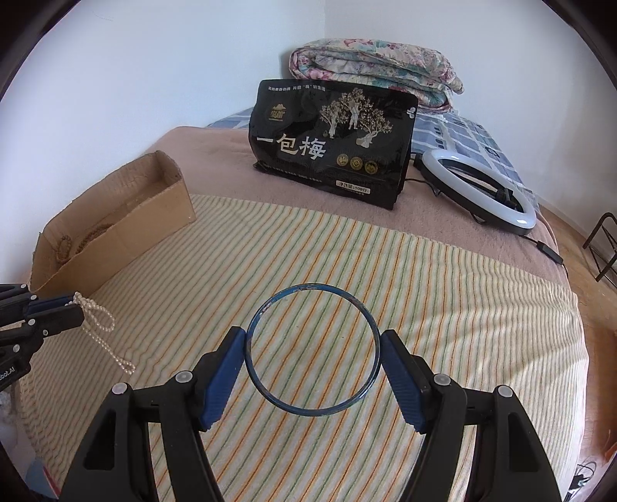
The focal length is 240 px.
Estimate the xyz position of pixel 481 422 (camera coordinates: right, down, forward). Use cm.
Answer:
(6.1, 5.4, 5.4)

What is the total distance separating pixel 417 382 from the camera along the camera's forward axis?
0.07 meters

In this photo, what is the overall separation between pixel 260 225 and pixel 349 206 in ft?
0.38

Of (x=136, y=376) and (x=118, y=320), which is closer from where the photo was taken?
(x=136, y=376)

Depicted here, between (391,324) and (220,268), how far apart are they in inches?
6.63

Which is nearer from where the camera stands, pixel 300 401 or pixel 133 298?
pixel 300 401

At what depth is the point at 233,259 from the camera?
0.763ft

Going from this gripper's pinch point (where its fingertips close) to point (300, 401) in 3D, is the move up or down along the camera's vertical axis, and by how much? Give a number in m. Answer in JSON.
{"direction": "down", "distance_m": 0.058}

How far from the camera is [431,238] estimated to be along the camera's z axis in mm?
262

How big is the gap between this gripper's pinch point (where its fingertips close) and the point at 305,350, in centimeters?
5.4

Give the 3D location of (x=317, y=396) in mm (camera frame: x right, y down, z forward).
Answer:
(5, 91, 153)

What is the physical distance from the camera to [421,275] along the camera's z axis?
220mm

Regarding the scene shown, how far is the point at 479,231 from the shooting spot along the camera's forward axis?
0.27 metres

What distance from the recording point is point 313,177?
31.2 cm

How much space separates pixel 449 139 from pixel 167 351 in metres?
0.84

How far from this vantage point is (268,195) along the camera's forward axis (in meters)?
0.31

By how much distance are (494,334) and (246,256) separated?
26.2 cm

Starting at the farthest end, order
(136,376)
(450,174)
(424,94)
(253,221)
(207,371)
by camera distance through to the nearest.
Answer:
(424,94)
(450,174)
(253,221)
(136,376)
(207,371)

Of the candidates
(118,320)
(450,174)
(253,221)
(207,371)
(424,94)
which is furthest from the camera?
(424,94)

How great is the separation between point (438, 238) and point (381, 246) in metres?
0.08

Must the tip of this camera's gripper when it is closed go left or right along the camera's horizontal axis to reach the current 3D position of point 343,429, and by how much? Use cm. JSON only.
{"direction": "right", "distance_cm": 2.2}

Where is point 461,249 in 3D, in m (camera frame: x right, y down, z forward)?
(0.181, -0.023, 0.244)

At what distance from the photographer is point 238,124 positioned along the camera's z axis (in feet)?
1.86

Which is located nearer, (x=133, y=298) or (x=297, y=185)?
(x=133, y=298)

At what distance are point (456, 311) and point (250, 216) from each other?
0.25 metres

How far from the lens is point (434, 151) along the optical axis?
378 millimetres

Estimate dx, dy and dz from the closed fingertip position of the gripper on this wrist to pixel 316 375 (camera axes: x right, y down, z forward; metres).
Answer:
(0.003, 0.042, 0.034)
